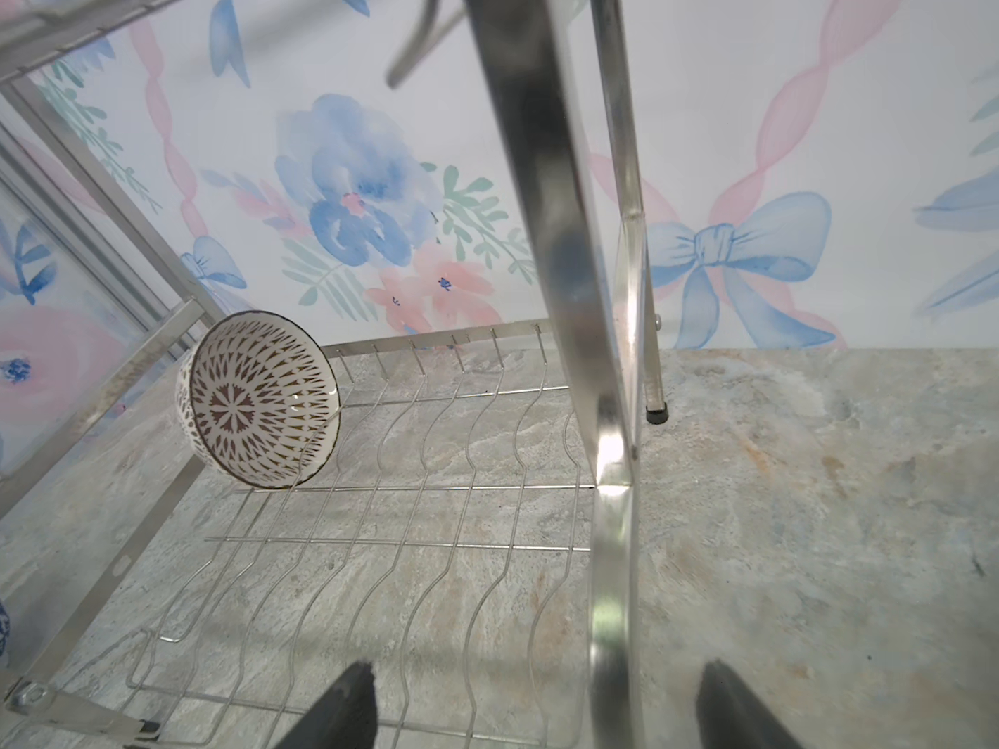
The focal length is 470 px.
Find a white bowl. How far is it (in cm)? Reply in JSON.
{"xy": [256, 392], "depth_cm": 34.8}
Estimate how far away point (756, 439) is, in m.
0.32
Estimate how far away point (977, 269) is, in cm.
30.4
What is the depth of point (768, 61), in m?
0.27
